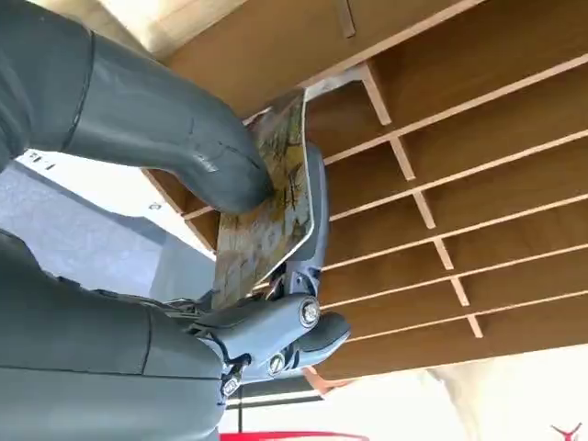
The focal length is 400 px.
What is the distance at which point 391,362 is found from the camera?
0.241 meters

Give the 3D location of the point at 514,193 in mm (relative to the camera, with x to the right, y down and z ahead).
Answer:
(92, -11, 172)

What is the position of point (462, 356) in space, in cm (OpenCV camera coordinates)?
(9.3, 7.5, 22.6)

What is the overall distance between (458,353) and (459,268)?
0.061 metres

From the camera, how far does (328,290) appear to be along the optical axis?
0.224 metres

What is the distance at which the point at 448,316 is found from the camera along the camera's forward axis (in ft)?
0.701

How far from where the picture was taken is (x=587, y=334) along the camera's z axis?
20.5 cm

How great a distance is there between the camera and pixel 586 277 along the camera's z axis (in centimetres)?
19.4

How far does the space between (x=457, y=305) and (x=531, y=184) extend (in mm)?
75

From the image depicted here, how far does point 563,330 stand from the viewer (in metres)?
0.210

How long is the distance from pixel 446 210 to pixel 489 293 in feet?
0.193

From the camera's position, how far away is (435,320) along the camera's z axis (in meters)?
0.216

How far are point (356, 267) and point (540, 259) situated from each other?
0.091m

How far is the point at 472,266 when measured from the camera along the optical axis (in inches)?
7.67

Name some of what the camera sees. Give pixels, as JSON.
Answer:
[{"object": "colourfully printed card", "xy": [266, 216]}]
